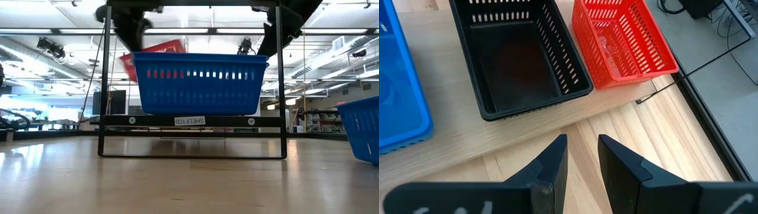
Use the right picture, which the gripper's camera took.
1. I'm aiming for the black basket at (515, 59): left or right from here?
Left.
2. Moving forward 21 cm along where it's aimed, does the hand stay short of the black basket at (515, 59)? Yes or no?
No.
